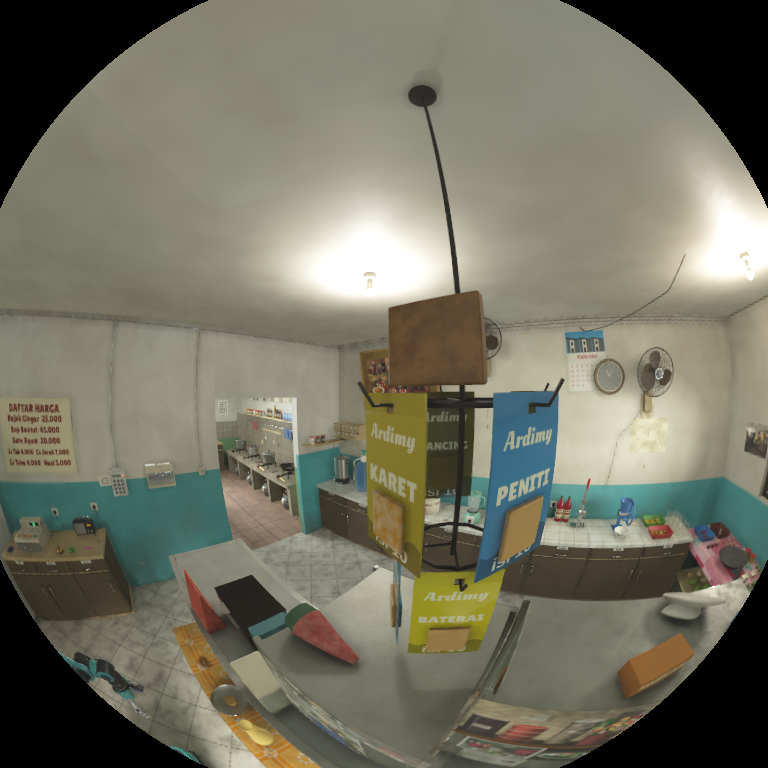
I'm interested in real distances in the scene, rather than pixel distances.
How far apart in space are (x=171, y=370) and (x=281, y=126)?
2538mm

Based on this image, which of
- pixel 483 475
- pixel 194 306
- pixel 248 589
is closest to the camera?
pixel 248 589

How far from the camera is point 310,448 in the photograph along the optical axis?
11.379ft

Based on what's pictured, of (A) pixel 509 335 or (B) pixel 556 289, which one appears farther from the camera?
(A) pixel 509 335

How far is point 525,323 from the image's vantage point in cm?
230.9

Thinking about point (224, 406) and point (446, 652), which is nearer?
point (446, 652)

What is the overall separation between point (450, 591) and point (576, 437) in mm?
2584

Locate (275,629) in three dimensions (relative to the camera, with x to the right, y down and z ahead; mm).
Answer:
(-321, 725, 450)

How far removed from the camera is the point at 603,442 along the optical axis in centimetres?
181.4

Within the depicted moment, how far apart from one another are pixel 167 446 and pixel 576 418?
4151 millimetres

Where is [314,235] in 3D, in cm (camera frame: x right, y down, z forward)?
(-31.9, -68.2, 100.3)

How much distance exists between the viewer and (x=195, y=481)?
6.900ft

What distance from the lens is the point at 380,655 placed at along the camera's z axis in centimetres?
24.0

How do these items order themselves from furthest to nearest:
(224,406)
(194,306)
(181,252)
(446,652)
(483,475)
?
(224,406), (483,475), (194,306), (181,252), (446,652)

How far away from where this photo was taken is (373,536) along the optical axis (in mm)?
276

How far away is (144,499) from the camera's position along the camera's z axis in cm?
157.6

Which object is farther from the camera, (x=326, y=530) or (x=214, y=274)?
(x=326, y=530)

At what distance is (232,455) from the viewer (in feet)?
17.629

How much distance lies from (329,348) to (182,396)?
225.5 centimetres

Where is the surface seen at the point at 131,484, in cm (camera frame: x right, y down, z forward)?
(-251.3, 100.0, 148.9)

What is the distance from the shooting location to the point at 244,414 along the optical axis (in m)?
6.230

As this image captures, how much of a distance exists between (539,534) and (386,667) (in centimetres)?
31.5

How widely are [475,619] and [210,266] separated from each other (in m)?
1.738
